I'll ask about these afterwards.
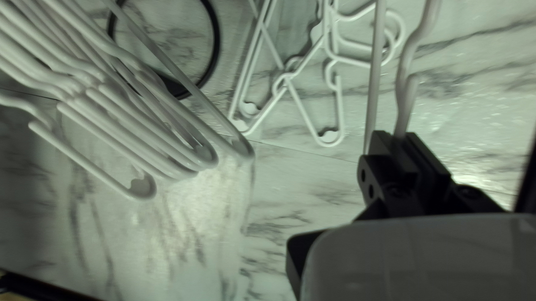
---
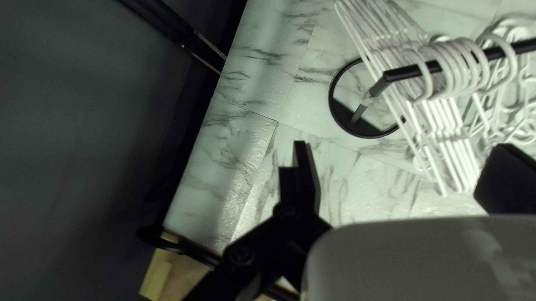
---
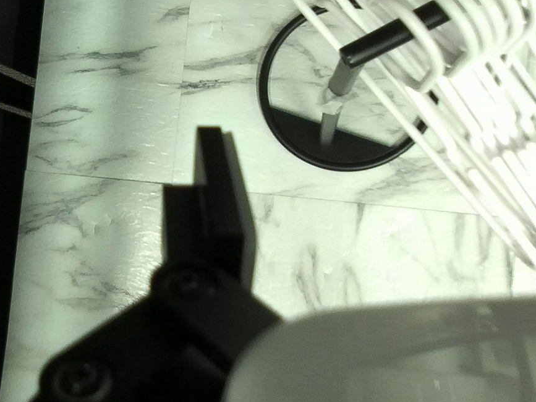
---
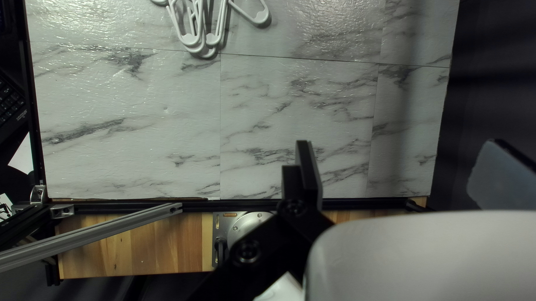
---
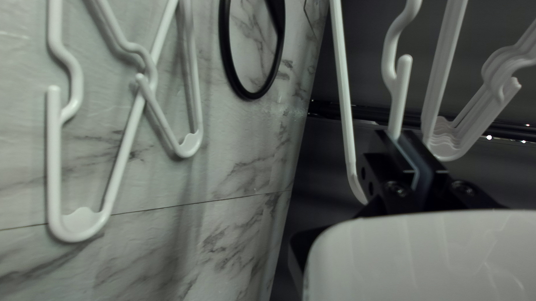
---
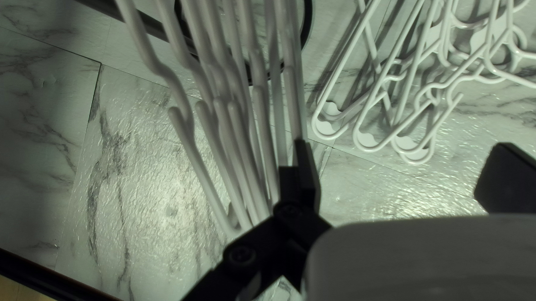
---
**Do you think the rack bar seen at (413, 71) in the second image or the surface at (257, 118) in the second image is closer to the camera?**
The rack bar seen at (413, 71) in the second image.

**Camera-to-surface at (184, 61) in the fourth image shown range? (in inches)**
21.0 inches.

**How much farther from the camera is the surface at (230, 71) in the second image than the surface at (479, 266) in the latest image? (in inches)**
23.1 inches.

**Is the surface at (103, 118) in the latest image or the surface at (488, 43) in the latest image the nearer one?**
The surface at (488, 43) in the latest image.

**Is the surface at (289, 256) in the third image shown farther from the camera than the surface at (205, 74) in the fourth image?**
Yes.

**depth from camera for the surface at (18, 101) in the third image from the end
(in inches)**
25.9 inches.

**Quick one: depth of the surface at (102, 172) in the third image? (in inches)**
26.1 inches.

